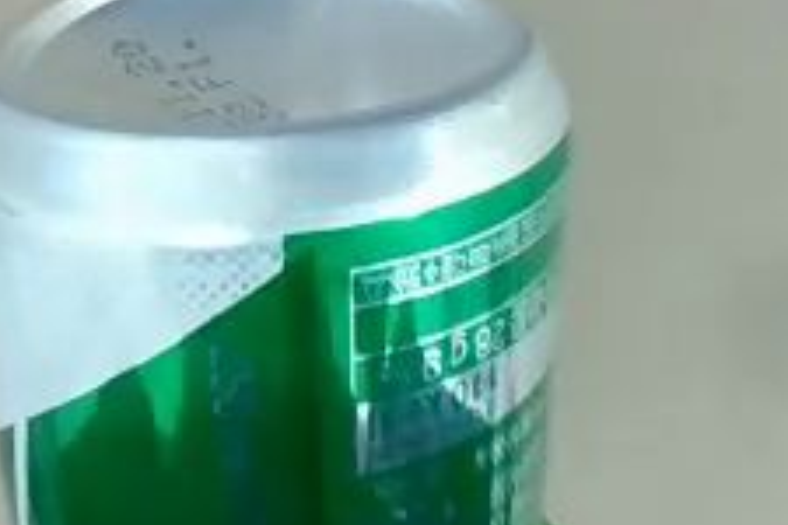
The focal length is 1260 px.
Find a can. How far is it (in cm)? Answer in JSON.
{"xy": [257, 183], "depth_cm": 7.8}
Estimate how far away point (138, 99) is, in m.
0.087
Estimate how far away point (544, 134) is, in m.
0.087
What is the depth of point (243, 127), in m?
0.081
